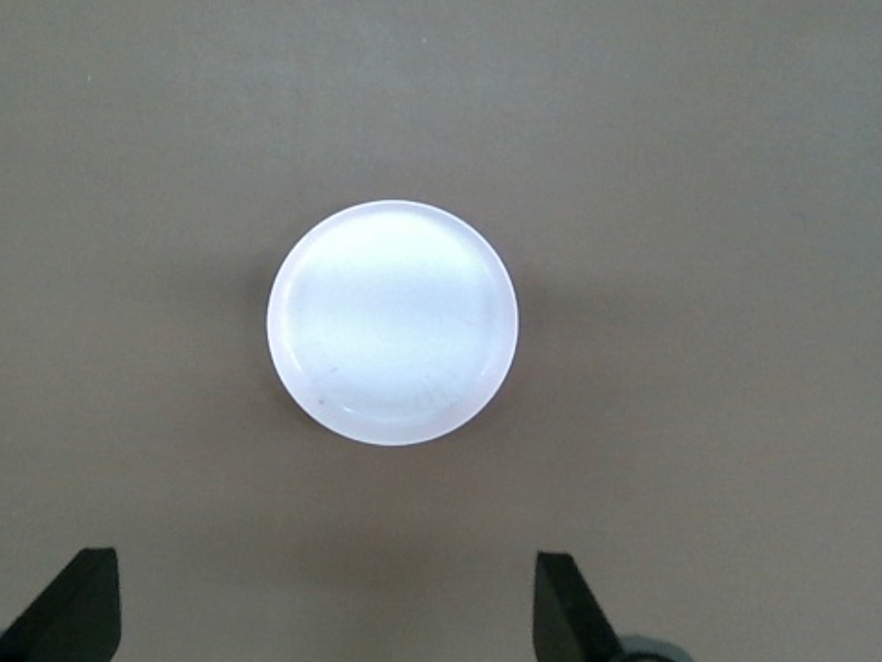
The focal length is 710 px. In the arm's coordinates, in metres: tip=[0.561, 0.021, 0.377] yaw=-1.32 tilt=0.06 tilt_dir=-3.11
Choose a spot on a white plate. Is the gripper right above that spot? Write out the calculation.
White plate: at (395, 312)
Where the gripper would land: (367, 304)
Error right in the image ≈ 0.020 m
Error up in the image ≈ -0.006 m
Image right, in the arm's axes = (cos(yaw), sin(yaw)) = (cos(-1.32), sin(-1.32)) = (0.248, -0.969)
Image up, in the arm's axes = (-sin(yaw), cos(yaw)) = (0.969, 0.248)
Move = error right × image right + error up × image up = 0.020 × (0.248, -0.969) + (-0.006) × (0.969, 0.248) = (-0.001, -0.021) m
Goal = tip + move = (0.561, 0.021) + (-0.001, -0.021) = (0.560, 0.000) m
Distance to move = √((-0.001)² + (-0.021)²) = 0.021 m
Lined up (within 0.02 m)? 0.021 ≥ 0.02, so no
